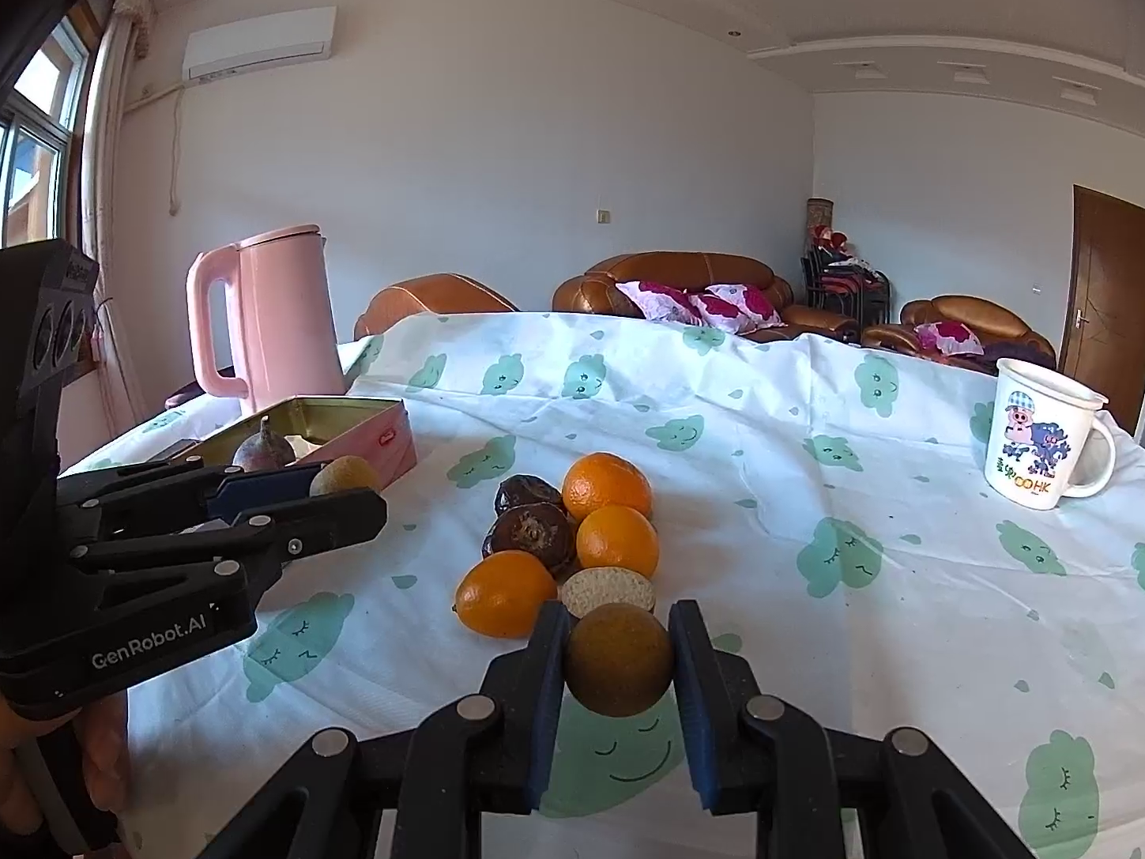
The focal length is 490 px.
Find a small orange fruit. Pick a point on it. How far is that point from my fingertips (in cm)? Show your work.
Where the fingertips would meet: pixel (618, 623), depth ≈ 12.9 cm
Small orange fruit: pixel (615, 536), depth ≈ 20.8 cm
Ahead = object depth − fingertip depth = 20.8 − 12.9 = 7.9 cm
Right of the fingertips ≈ -0.1 cm
Down from the fingertips ≈ -1.7 cm
Distance = √(ahead² + right² + down²) = √(7.9² + (-0.1)² + (-1.7)²) = 8.1 cm
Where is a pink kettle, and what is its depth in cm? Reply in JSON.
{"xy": [281, 329], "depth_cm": 41.4}
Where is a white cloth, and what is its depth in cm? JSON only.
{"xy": [834, 529], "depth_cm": 23.5}
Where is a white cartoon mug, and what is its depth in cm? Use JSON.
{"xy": [1027, 435], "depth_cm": 25.6}
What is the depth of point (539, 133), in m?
2.262
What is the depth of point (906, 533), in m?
0.248
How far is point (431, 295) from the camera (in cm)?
136.9
